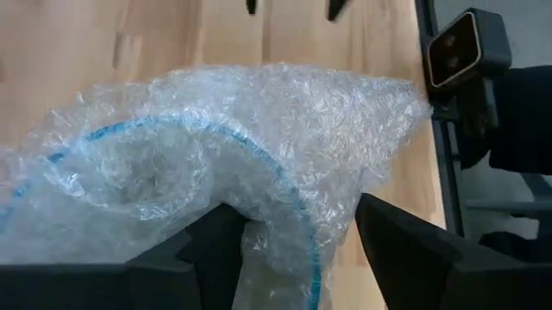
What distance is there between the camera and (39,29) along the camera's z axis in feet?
0.551

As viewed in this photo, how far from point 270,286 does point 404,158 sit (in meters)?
0.136

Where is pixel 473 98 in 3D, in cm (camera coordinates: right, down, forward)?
(14.1, -4.2, 19.9)

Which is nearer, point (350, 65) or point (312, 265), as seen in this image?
point (312, 265)

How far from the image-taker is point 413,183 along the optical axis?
0.610ft

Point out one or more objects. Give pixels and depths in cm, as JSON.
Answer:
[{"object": "bubble wrap", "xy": [233, 164], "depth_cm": 8.6}]

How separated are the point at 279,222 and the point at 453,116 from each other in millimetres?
178

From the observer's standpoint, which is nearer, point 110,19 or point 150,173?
point 150,173

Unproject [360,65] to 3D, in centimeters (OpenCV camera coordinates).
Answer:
(5.9, -6.6, 19.8)

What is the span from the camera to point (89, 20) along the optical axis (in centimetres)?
17.4

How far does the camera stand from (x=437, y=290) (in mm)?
61

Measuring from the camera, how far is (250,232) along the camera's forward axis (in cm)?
9.3

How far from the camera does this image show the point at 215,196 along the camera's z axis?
9.2cm

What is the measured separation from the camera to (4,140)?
153mm

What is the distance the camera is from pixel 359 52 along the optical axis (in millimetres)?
200

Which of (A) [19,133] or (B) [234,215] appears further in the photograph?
(A) [19,133]

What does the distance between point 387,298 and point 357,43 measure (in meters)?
0.173
